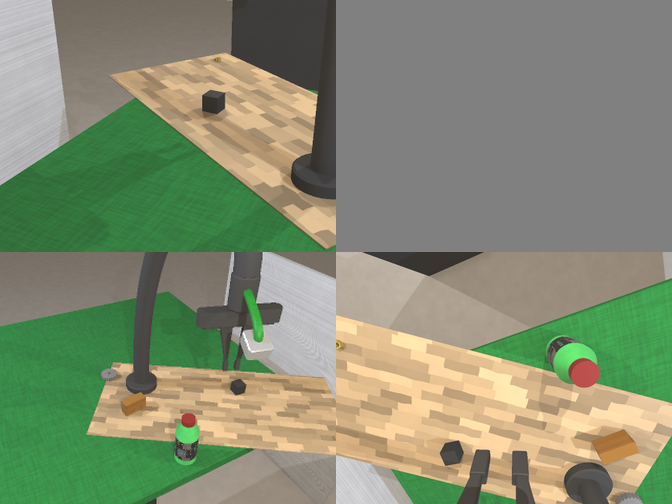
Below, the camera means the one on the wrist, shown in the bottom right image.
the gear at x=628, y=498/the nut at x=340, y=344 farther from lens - the gear
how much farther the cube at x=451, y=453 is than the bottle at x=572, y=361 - 149 millimetres
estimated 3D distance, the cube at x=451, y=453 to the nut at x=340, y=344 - 270 millimetres
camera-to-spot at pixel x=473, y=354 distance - 341 millimetres
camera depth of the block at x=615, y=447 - 344 millimetres
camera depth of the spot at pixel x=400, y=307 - 1093 millimetres
